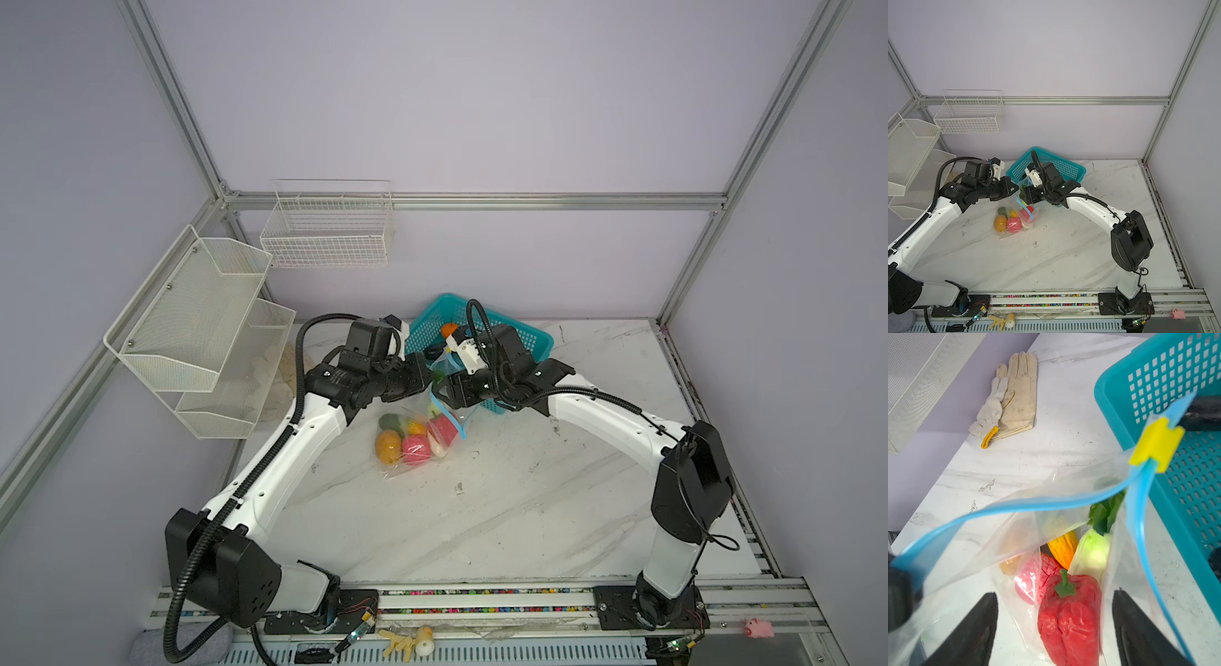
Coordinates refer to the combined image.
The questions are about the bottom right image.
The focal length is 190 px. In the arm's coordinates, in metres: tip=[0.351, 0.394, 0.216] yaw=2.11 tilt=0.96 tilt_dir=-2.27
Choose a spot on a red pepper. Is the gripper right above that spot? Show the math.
Red pepper: at (1069, 621)
Going straight down, the gripper lands at: (1093, 592)
Error right in the image: about -0.017 m
Error up in the image: about -0.019 m
Image right, in the arm's axes = (cos(yaw), sin(yaw)) = (cos(2.11), sin(2.11)) = (-0.513, 0.858)
Image up, in the arm's axes = (-sin(yaw), cos(yaw)) = (-0.858, -0.513)
Move = error right * image right + error up * image up = -0.017 * (-0.513, 0.858) + (-0.019) * (-0.858, -0.513) = (0.025, -0.005) m
Target = tip + move = (0.351, 0.394) + (0.025, -0.005) = (0.376, 0.389) m
Distance to move = sqrt(0.025^2 + (-0.005)^2) = 0.025 m
Lined up (within 0.02 m)? 0.025 >= 0.02, so no
